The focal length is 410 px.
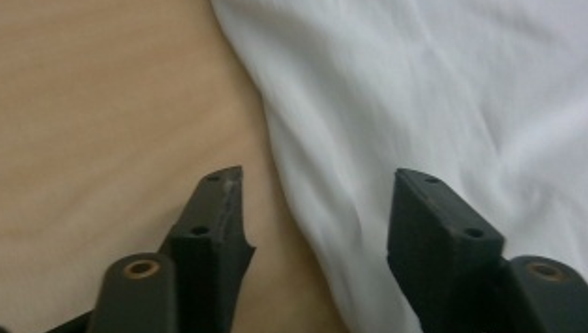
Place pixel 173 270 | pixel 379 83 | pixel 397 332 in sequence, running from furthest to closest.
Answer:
pixel 379 83, pixel 397 332, pixel 173 270

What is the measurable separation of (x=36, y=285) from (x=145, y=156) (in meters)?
0.05

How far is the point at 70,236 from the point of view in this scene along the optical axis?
0.11m

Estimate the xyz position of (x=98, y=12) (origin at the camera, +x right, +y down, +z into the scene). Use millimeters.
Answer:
(-75, -59, 155)

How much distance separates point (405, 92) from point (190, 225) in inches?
3.35

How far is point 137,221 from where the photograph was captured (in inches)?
4.53

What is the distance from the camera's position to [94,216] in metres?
0.11

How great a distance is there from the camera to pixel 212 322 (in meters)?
0.07

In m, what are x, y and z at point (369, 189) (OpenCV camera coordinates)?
(0.020, 0.006, 0.111)

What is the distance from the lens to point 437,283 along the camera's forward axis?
77 mm

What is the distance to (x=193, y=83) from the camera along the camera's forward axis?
0.14m

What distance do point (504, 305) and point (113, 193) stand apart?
0.339 ft

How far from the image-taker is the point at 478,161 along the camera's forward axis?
126 mm

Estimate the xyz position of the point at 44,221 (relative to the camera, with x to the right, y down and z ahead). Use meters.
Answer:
(-0.070, 0.016, 0.111)

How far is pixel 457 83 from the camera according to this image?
0.14 metres

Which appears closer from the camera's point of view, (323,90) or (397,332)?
(397,332)

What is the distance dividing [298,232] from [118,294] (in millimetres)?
68

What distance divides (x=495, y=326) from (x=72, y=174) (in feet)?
0.38

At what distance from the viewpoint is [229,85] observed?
0.15 metres

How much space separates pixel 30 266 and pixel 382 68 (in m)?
0.12

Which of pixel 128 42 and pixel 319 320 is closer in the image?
pixel 319 320

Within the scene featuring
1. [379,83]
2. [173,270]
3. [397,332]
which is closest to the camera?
[173,270]

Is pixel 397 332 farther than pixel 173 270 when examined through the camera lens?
Yes
